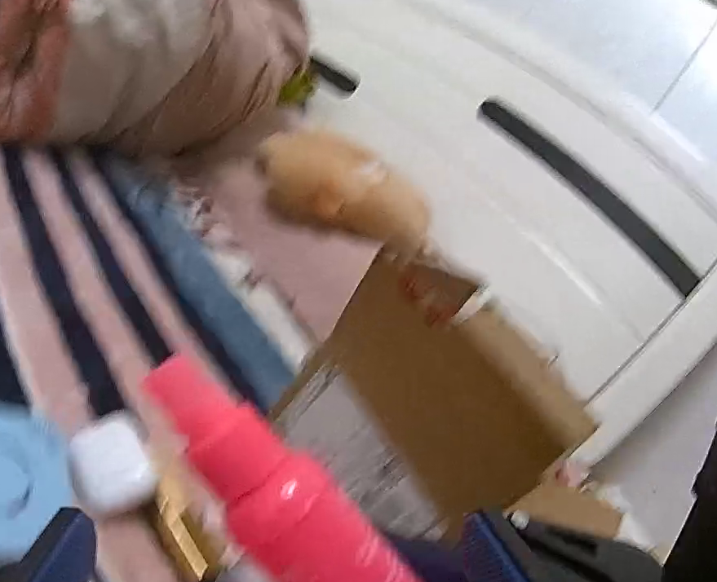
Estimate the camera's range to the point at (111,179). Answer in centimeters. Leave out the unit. 56.3
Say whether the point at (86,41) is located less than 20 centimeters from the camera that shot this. No
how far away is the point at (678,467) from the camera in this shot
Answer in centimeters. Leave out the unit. 72.5
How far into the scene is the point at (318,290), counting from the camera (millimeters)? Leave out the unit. 551
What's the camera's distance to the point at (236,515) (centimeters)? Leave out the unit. 12.6
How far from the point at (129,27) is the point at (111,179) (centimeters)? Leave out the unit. 20.3
